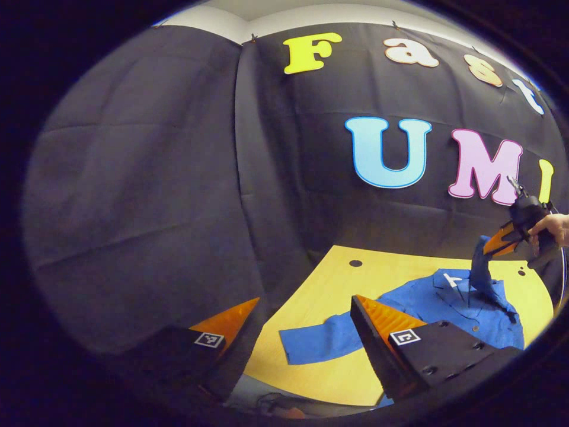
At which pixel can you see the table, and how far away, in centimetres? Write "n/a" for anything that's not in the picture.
(329, 279), 59.0 cm
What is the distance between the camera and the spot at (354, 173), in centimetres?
66.9 cm
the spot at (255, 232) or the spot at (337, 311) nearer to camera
the spot at (337, 311)
